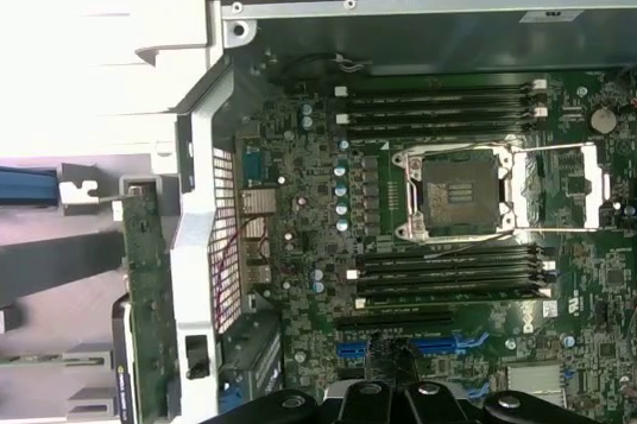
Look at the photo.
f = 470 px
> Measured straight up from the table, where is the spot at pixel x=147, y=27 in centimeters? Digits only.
16.4
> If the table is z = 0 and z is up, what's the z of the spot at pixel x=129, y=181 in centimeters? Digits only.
4.4
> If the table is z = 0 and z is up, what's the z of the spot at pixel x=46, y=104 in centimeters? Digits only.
0.0
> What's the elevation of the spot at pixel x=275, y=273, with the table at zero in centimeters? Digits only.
1.7
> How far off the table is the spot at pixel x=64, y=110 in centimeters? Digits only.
0.0
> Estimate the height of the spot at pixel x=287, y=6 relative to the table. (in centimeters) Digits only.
16.4
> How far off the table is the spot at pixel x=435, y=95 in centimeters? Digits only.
1.6
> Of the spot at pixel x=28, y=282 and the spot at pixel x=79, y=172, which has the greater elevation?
spot at pixel x=28, y=282
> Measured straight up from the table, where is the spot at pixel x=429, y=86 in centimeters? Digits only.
1.6
